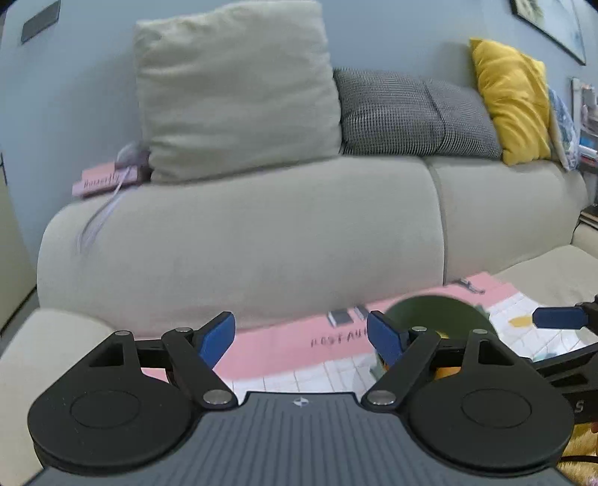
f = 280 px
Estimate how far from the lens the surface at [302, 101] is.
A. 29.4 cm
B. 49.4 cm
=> B
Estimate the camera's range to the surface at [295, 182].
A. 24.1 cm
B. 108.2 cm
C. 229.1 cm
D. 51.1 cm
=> D
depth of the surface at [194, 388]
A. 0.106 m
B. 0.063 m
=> B
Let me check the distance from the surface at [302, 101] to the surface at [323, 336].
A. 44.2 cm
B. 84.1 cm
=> A
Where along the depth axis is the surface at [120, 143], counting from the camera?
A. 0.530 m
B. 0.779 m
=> A
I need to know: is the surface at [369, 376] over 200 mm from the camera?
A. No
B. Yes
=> B
